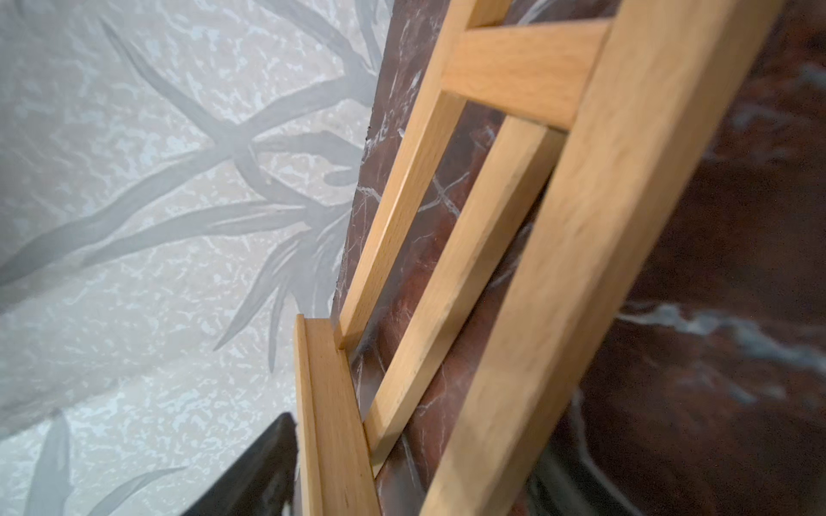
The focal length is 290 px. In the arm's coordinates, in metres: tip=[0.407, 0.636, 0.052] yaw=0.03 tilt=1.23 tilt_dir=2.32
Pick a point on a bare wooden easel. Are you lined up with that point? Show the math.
Bare wooden easel: pixel (612, 93)
Going straight down, the gripper lands at: (482, 418)
Offset right in the picture ≈ 0.076 m
Offset up in the picture ≈ 0.061 m
Picture right, in the arm's axes = (cos(yaw), sin(yaw)) = (cos(0.03), sin(0.03)) = (1.000, 0.030)
Picture up, in the arm's axes = (-sin(yaw), cos(yaw)) = (-0.030, 1.000)
Move = offset right * picture right + offset up * picture up = 0.076 * (1.000, 0.030) + 0.061 * (-0.030, 1.000) = (0.074, 0.063) m
New position = tip + move = (0.407, 0.636) + (0.074, 0.063) = (0.481, 0.699) m
Distance to move = sqrt(0.074^2 + 0.063^2) = 0.097 m
Lined up (within 0.02 m)? 0.097 >= 0.02, so no
